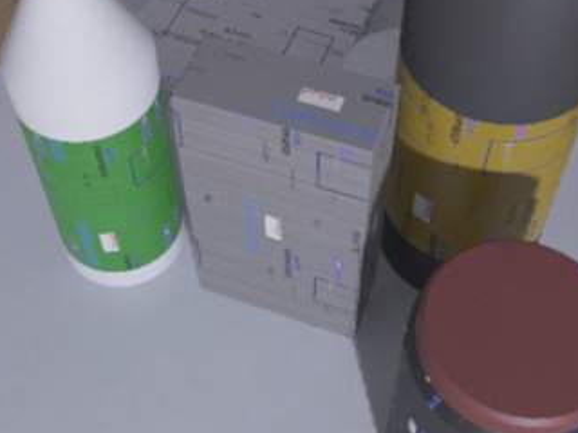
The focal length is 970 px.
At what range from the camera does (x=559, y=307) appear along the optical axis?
0.37 metres

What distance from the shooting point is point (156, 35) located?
0.62 m

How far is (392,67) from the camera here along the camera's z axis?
57.7cm

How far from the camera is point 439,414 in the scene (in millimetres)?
370

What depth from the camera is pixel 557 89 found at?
0.39m

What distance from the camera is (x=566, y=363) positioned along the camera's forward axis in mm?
360

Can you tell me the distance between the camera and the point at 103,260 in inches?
20.32

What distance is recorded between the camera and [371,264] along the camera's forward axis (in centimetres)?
49.5
